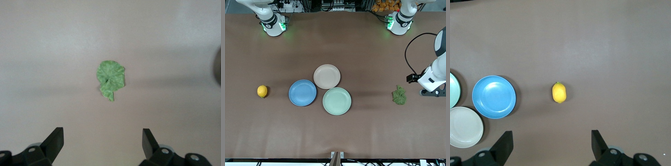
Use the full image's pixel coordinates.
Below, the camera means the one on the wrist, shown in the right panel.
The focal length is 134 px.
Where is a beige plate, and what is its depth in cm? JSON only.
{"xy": [464, 127], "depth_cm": 63.8}
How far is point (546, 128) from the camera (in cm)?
64.6
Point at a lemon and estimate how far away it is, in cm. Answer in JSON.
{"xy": [559, 92], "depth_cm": 56.3}
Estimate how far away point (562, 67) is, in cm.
61.4
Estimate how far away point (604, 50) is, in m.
0.60
